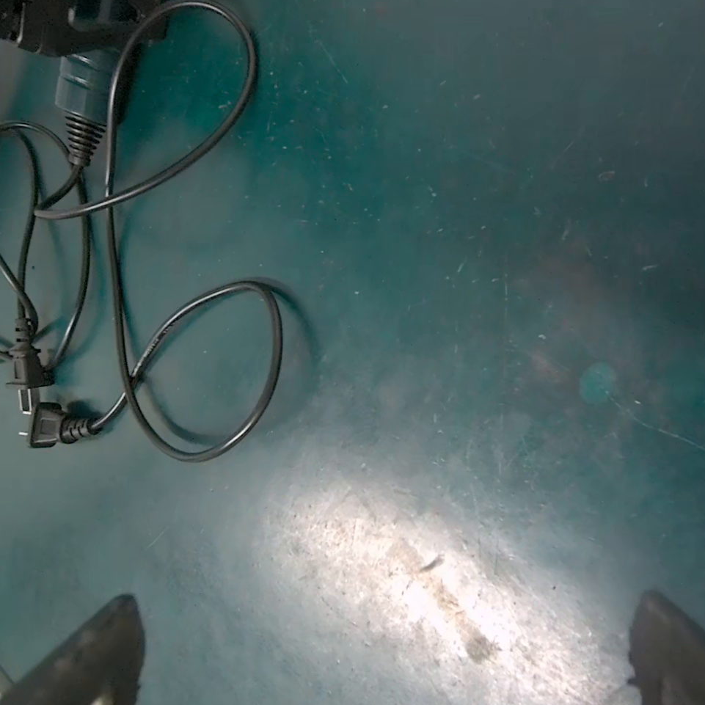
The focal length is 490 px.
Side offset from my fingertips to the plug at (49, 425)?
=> left: 0.220 m
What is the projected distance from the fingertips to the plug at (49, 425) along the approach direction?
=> 0.206 m
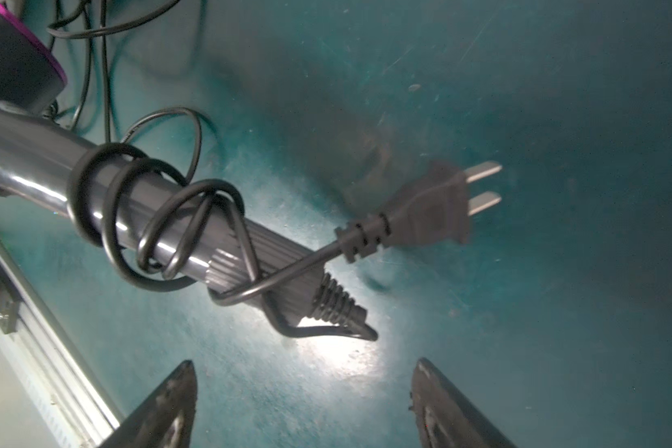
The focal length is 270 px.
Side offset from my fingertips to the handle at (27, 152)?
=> left: 0.111 m
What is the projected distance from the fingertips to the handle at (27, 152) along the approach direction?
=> 0.047 m
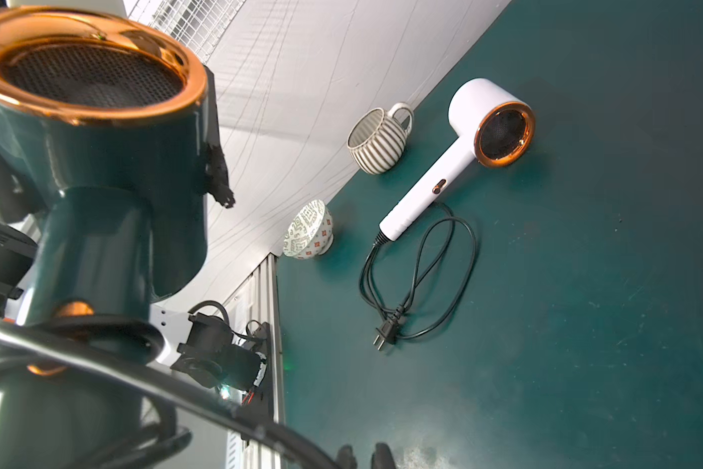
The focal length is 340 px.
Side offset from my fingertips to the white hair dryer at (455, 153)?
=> right: 0.131 m
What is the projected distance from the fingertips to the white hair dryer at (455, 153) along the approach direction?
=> 0.426 m
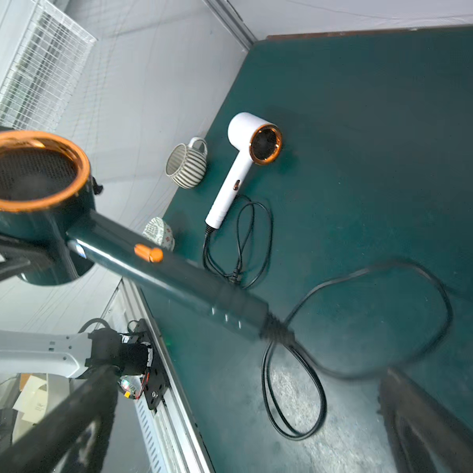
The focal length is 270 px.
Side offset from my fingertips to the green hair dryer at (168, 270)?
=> left: 0.055 m
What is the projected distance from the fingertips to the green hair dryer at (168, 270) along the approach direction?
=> 0.097 m
